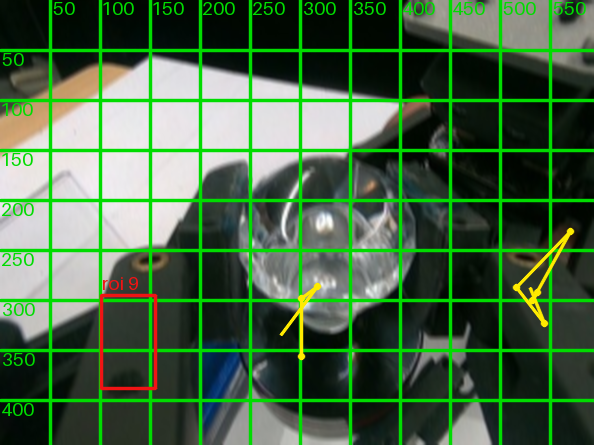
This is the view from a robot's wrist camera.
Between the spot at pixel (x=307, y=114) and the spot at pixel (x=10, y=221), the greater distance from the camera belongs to the spot at pixel (x=307, y=114).
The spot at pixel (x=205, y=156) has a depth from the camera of 39.1cm.
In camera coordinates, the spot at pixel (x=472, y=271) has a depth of 8.3cm.
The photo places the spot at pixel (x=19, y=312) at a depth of 26.2cm.
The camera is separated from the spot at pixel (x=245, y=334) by 10.3cm.
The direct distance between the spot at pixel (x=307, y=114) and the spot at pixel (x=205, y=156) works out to 13.2cm.
